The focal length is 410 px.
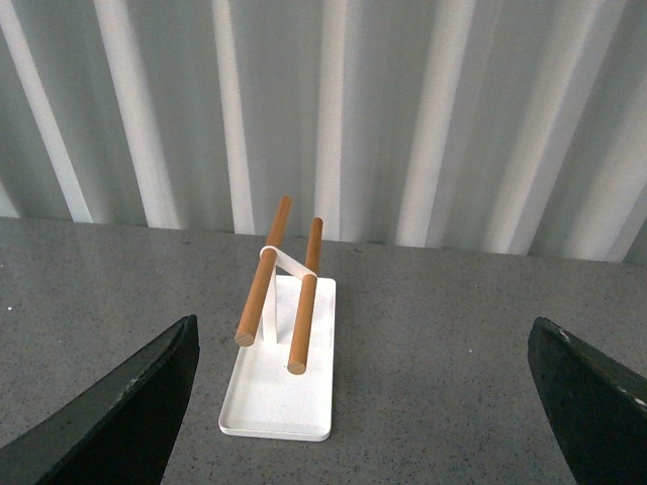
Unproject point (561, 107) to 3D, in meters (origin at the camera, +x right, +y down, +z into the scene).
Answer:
(0.325, -0.192, 0.545)

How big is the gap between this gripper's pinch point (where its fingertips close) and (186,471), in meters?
0.320

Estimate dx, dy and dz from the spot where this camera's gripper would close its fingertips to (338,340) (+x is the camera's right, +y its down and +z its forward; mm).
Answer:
(9, 89, 383)

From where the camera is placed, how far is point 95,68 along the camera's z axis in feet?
1.947

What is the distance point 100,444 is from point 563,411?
0.090m

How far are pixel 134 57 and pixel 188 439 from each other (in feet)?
1.592

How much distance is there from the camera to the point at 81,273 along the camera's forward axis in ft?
1.915

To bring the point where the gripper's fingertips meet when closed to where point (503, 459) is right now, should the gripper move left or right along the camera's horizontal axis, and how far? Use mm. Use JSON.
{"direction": "right", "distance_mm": 155}

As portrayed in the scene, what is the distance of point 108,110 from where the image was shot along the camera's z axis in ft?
2.067

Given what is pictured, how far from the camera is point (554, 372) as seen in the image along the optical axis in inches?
3.49

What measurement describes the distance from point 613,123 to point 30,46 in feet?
2.682

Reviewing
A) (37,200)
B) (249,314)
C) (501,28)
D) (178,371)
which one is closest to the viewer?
(178,371)

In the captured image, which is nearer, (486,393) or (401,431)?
(401,431)

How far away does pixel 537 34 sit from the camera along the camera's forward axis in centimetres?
51.9

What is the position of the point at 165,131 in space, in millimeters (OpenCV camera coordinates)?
(-241, -178, 614)

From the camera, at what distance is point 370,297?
1.833 feet

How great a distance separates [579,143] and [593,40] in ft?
0.499

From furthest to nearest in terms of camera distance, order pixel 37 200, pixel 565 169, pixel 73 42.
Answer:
pixel 37 200 > pixel 565 169 > pixel 73 42

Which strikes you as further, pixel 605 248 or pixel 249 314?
pixel 605 248

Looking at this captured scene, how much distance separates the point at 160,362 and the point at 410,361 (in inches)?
16.44

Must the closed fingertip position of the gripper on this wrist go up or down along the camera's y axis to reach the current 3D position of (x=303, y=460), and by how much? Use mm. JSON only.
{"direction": "down", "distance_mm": 166}

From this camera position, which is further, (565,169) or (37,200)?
(37,200)

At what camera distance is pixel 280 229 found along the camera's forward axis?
419mm

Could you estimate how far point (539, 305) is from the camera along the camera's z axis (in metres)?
0.560

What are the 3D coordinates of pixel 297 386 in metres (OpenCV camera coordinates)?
(-0.026, 0.144, 0.420)

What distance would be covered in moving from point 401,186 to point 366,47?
21.9 cm

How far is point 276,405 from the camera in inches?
15.74
